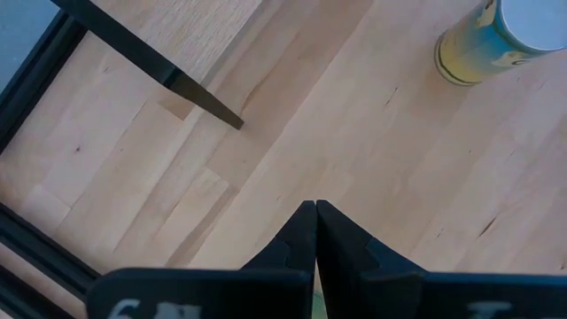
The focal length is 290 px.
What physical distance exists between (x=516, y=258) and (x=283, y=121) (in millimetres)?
290

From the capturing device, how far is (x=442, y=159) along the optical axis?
30.7 cm

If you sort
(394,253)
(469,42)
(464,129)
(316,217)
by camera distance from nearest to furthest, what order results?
(394,253)
(316,217)
(469,42)
(464,129)

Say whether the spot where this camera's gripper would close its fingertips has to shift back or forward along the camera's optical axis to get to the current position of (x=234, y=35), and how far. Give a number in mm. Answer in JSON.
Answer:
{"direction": "forward", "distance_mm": 54}

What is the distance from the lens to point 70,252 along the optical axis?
313 millimetres

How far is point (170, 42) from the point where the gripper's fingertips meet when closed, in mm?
129

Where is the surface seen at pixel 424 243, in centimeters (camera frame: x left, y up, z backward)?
(-14.9, -8.7, -30.7)

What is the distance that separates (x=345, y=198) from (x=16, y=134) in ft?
1.217

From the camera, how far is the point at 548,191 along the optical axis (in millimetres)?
304

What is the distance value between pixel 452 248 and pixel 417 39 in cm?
22.9

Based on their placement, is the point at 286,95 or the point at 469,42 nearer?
the point at 469,42

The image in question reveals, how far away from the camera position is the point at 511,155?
30.5 cm

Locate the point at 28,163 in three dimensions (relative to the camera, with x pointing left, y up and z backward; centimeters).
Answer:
(28.6, -0.1, -31.5)

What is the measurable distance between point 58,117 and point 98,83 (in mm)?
59

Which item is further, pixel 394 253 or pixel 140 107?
pixel 140 107

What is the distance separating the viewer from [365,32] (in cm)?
31.0

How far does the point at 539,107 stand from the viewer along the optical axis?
305 millimetres

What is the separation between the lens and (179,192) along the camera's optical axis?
31.2 cm

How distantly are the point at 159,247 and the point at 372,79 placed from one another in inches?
11.60

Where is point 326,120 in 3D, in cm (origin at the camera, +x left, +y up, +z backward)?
(-4.4, 4.5, -31.0)

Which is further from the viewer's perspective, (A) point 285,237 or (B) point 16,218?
(B) point 16,218

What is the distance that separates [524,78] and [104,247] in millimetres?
493

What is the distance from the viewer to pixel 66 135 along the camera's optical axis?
314mm

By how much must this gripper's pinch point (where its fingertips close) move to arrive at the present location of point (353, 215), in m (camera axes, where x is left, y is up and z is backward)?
(-0.063, -0.038, -0.199)

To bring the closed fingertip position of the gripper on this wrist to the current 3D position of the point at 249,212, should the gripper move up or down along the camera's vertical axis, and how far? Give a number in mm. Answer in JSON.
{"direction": "down", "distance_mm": 35}

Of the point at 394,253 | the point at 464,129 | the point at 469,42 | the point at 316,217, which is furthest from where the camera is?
the point at 464,129

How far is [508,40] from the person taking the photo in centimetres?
21.7
